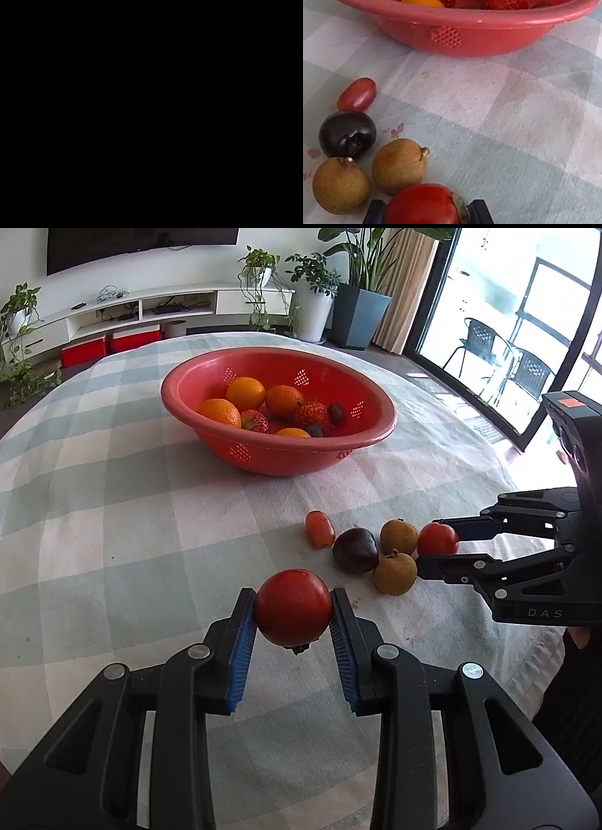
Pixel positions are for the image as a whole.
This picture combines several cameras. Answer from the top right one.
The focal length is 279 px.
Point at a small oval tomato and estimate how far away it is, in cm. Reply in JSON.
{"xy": [357, 94], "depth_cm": 15.6}
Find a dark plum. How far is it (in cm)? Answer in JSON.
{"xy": [347, 133], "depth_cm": 13.4}
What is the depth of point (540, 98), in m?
0.159
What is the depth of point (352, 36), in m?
0.203
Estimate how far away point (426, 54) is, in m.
0.184
